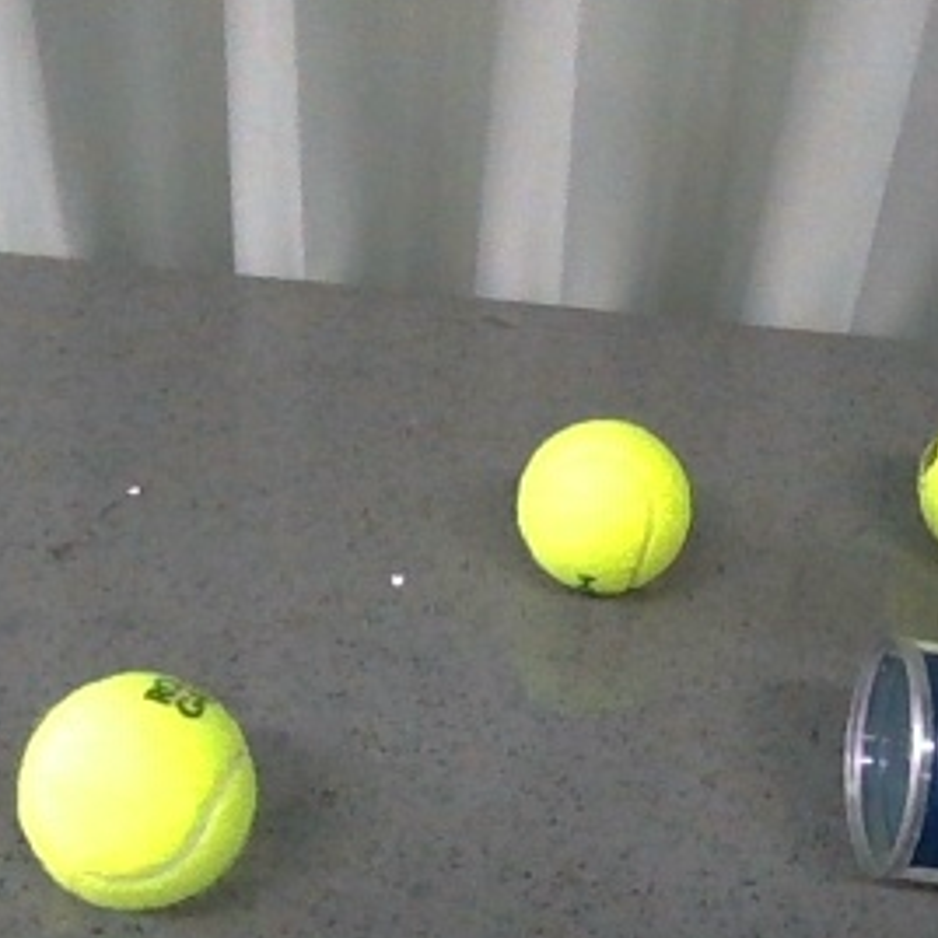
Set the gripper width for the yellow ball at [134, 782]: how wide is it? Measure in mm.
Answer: 65 millimeters
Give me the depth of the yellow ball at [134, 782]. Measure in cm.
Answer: 37.3 centimeters
